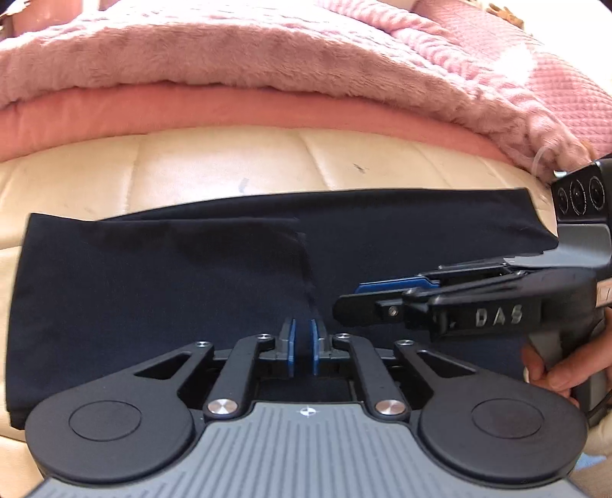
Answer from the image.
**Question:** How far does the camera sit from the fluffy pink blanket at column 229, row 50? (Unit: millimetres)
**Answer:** 301 mm.

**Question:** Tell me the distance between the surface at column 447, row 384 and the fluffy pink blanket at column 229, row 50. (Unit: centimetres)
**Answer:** 41.5 cm.

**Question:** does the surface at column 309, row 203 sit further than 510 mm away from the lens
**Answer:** No.

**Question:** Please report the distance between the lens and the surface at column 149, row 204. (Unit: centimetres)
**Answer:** 22.4 cm.

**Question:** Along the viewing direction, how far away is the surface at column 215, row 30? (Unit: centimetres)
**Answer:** 27.9 cm.

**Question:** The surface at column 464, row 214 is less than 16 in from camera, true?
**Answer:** Yes.

